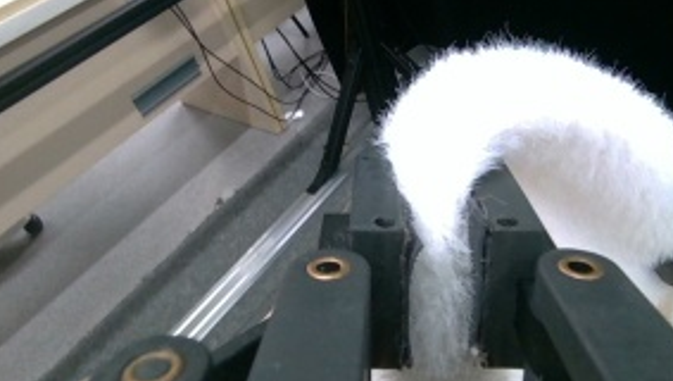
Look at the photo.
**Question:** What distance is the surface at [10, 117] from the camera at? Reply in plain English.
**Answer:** Around 1.16 m.

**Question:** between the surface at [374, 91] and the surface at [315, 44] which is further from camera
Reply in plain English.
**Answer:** Probably the surface at [315, 44].

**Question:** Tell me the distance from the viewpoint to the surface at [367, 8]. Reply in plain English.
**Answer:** The depth is 1.33 m.

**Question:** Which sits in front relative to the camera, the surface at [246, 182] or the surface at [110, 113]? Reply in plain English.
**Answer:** The surface at [110, 113] is in front.

